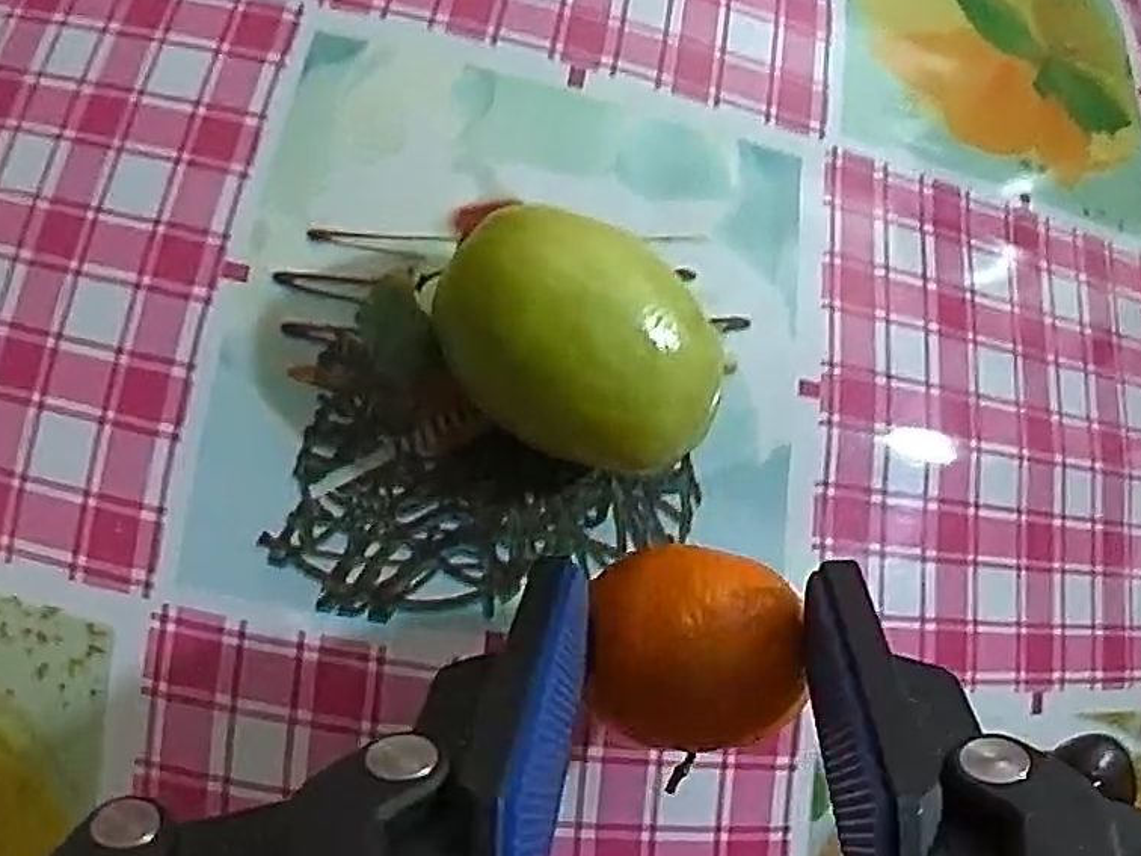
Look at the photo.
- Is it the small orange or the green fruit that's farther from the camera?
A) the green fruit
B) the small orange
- A) the green fruit
